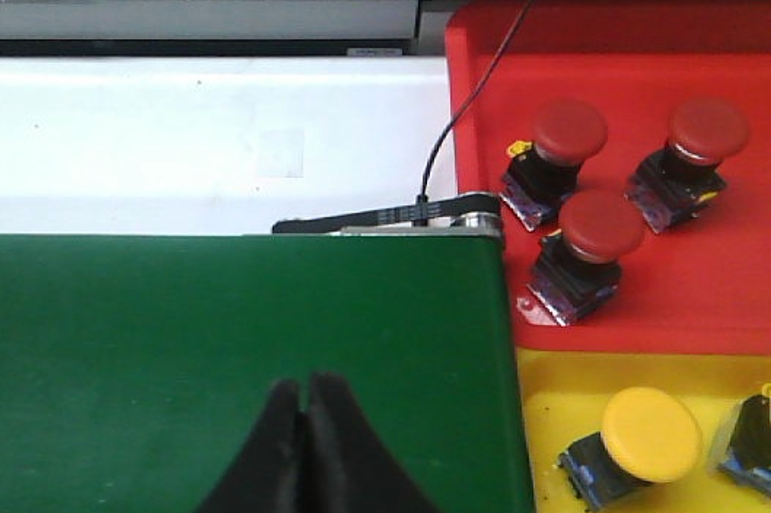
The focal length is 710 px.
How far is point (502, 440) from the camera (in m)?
0.29
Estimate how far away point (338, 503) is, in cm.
7.8
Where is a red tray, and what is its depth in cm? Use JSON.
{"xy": [630, 57], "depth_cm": 48.2}
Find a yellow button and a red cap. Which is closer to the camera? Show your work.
Yellow button: pixel (652, 437), depth ≈ 27.6 cm
Red cap: pixel (601, 225), depth ≈ 32.6 cm
Depths: 27.6 < 32.6
Answer: yellow button
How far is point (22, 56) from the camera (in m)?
0.53
